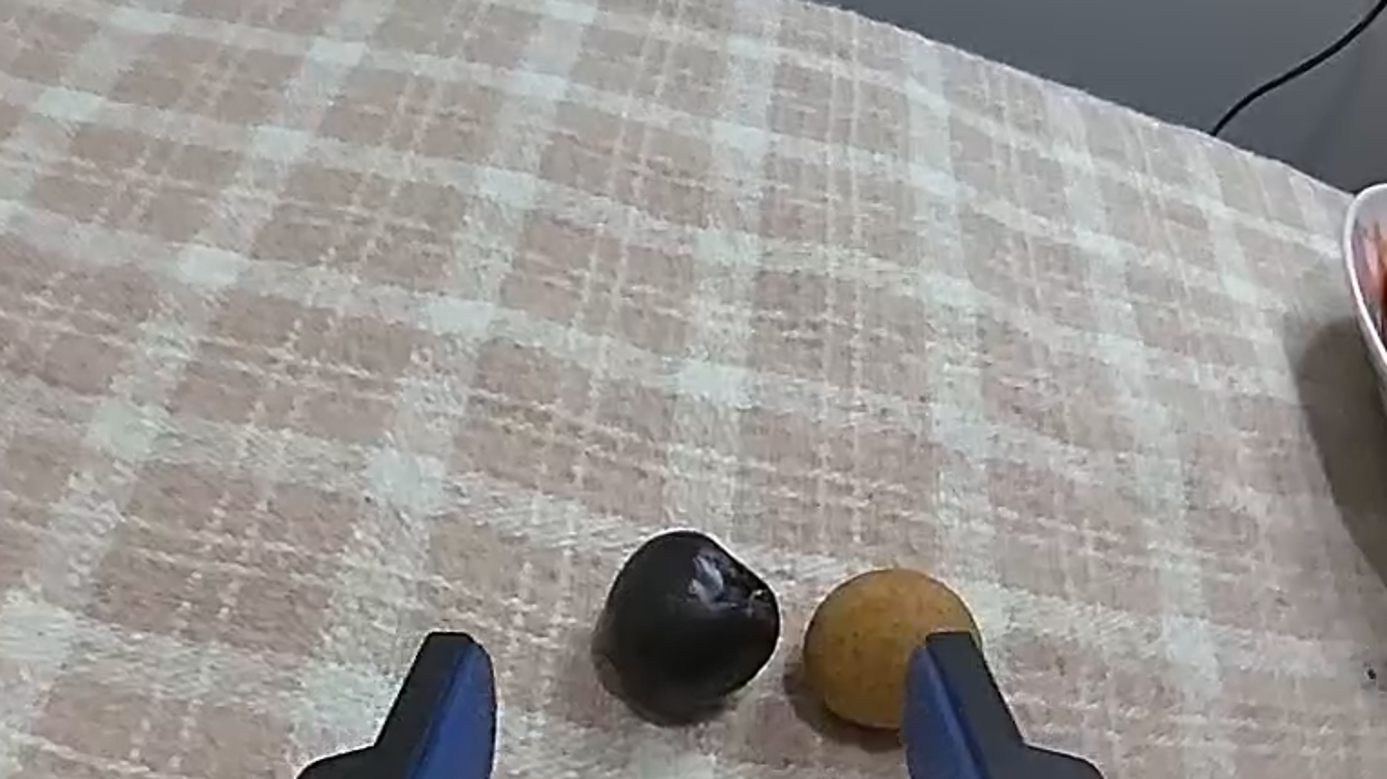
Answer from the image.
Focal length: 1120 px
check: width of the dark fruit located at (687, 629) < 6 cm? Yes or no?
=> Yes.
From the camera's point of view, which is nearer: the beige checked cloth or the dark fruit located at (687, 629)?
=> The dark fruit, it seems.
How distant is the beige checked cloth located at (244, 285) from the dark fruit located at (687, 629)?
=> Roughly 10.3 cm in a straight line.
